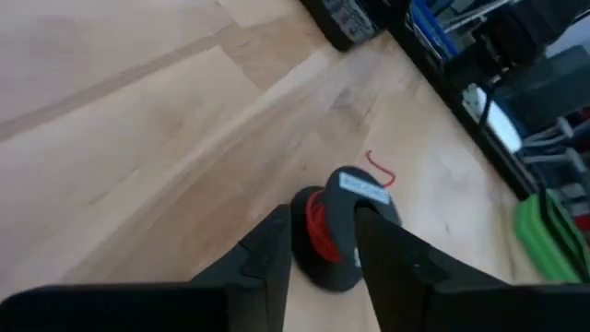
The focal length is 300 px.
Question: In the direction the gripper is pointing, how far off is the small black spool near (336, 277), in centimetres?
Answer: around 4.6 cm

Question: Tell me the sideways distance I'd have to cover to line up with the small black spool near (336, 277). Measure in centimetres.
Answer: right 1.3 cm

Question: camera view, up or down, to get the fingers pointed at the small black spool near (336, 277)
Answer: down

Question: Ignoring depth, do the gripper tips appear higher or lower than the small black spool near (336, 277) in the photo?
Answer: higher

